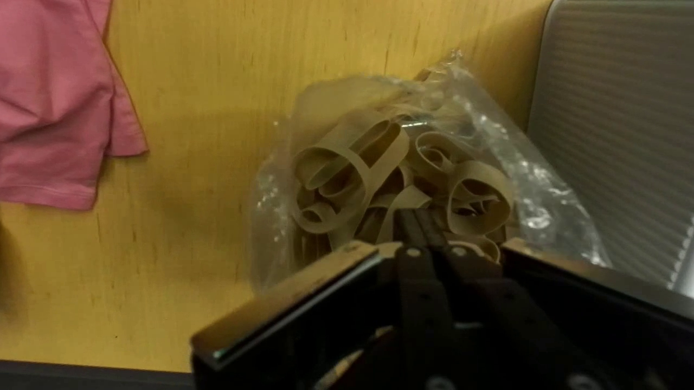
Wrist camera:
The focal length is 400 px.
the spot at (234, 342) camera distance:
3 inches
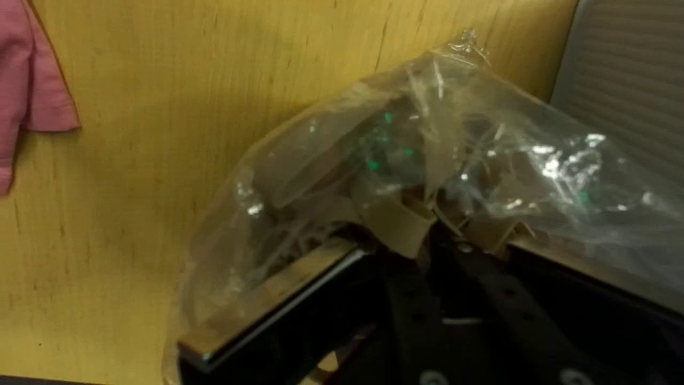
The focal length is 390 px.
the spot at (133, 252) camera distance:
12 inches
